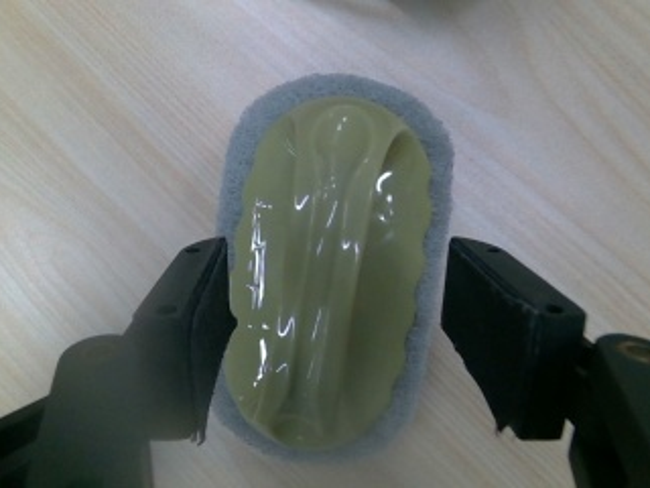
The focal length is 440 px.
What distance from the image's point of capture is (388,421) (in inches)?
6.10

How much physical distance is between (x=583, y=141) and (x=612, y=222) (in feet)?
0.106

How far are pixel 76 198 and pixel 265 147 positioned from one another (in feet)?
0.312

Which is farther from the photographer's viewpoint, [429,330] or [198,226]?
[198,226]

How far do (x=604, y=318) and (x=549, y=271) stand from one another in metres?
0.027

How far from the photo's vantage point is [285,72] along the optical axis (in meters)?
0.171

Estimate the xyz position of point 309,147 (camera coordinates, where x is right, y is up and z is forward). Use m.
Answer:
(-0.005, 0.027, 0.125)

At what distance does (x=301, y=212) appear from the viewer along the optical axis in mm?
124

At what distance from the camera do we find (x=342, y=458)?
0.526 ft

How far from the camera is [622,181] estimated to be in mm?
169

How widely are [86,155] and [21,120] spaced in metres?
0.033

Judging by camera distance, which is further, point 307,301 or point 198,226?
point 198,226

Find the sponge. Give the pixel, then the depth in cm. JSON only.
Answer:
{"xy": [330, 271], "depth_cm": 12.4}

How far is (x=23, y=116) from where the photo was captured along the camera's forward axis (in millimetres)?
177

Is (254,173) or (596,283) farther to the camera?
(596,283)

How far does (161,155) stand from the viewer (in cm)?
17.6

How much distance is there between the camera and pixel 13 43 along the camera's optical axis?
0.176 meters

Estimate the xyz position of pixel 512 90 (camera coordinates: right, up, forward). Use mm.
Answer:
(70, 57, 169)
